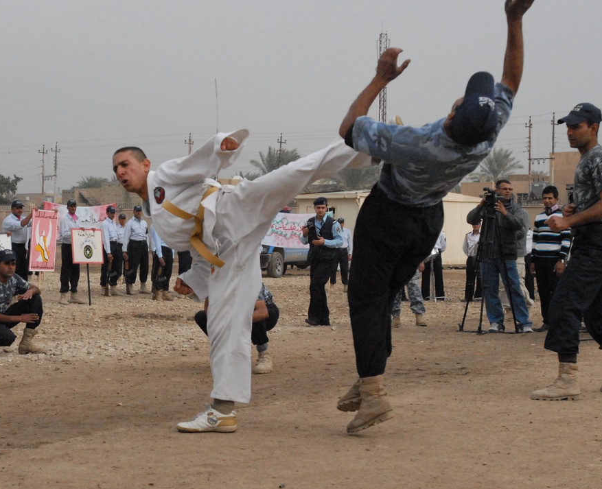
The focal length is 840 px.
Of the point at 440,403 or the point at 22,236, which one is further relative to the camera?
the point at 22,236

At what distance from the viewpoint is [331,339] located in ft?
37.2

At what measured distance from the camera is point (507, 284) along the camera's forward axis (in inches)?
457

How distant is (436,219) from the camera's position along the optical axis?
16.3 ft

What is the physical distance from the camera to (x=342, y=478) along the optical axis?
3.96 metres

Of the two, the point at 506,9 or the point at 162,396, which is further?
the point at 162,396

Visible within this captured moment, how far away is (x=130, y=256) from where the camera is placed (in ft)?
62.1

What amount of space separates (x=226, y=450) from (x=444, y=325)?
29.3 feet

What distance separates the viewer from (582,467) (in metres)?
4.15

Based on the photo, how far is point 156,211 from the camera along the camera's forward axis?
5.13m

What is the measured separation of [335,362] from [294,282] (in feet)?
48.1

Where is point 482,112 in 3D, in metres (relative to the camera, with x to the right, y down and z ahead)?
(0.93, -0.67, 4.29)

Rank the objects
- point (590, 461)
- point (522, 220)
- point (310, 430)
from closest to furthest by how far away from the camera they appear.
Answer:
point (590, 461) → point (310, 430) → point (522, 220)

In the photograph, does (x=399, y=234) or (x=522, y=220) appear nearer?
(x=399, y=234)

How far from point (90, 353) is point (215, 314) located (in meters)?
5.37

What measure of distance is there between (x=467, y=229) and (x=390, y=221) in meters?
29.9

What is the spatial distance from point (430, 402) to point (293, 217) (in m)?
20.1

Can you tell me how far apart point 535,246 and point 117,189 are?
55913mm

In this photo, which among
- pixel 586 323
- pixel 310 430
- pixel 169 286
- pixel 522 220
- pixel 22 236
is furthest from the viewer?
pixel 169 286

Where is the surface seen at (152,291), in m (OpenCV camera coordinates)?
(-3.29, 1.05, 18.53)

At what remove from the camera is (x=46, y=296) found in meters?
17.9

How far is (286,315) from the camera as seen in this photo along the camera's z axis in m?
15.0

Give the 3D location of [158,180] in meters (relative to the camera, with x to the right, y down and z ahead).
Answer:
(-0.88, -0.40, 5.16)
